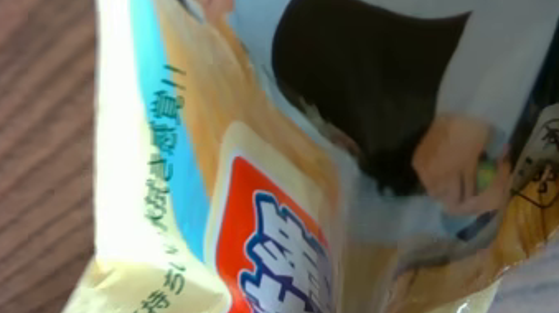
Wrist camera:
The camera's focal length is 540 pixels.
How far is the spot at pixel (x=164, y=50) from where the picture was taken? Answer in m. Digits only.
0.129
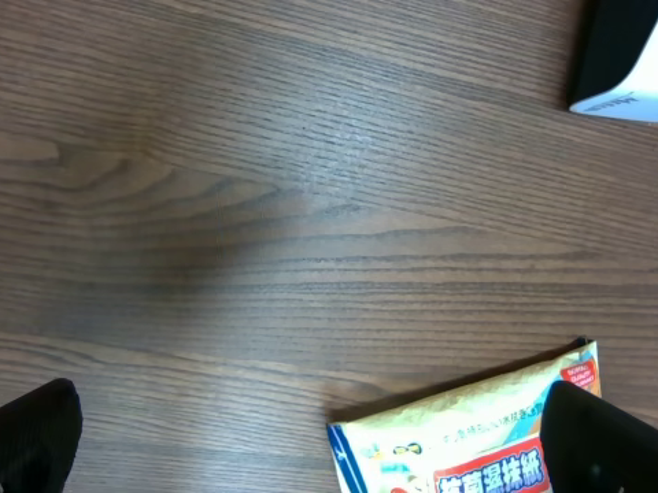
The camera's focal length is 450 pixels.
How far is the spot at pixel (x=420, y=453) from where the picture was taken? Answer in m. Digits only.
0.315
